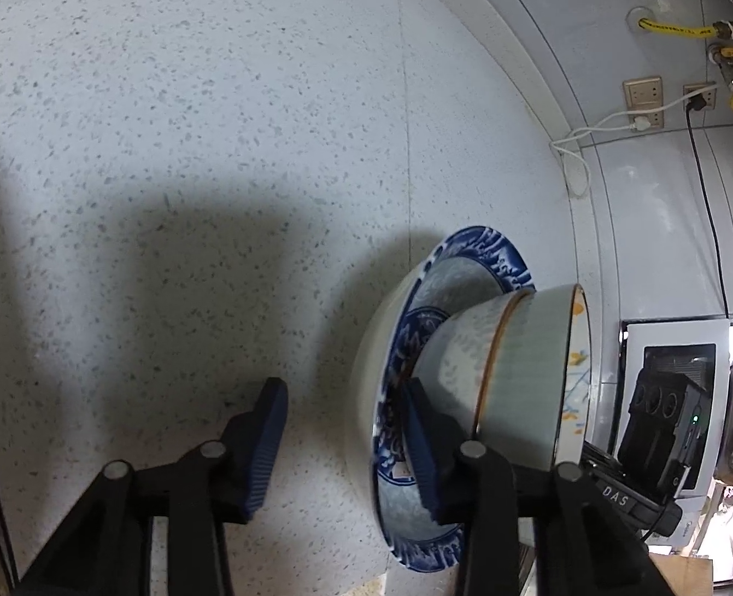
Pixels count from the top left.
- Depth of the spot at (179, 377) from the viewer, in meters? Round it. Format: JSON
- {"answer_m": 0.11}
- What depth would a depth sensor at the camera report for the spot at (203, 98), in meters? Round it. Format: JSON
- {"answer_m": 0.12}
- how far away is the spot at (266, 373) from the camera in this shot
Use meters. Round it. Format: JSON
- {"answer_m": 0.14}
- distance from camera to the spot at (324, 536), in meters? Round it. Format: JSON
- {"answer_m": 0.15}
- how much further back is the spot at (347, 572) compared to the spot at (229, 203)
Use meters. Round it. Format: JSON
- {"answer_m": 0.03}
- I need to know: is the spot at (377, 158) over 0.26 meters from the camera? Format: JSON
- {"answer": false}
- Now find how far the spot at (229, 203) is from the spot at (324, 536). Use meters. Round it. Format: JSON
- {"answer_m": 0.18}
